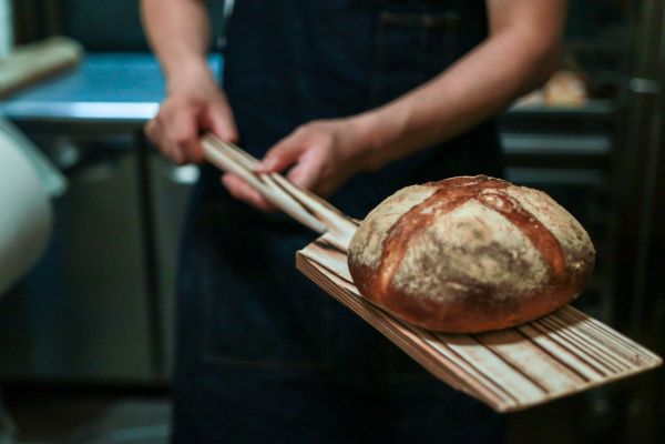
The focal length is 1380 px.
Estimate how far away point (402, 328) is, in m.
1.391
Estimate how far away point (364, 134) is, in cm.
193.4
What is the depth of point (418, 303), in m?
1.371
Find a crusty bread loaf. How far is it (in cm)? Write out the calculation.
Position in the image: (469, 255)
Edges: (349, 255), (593, 255)
Span in the image = 593 - 349 = 244 px
Physical span ≈ 24.3 cm
Depth = focal length × physical span / span in the image = 1380 × 24.3 / 244 = 137.4 cm
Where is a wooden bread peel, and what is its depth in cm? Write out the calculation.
Position in the image: (454, 357)
Edges: (202, 144), (601, 384)
Span in the image = √((601 - 202)² + (384 - 144)²) = 466 px
Physical span ≈ 44.9 cm
Depth = focal length × physical span / span in the image = 1380 × 44.9 / 466 = 133.0 cm
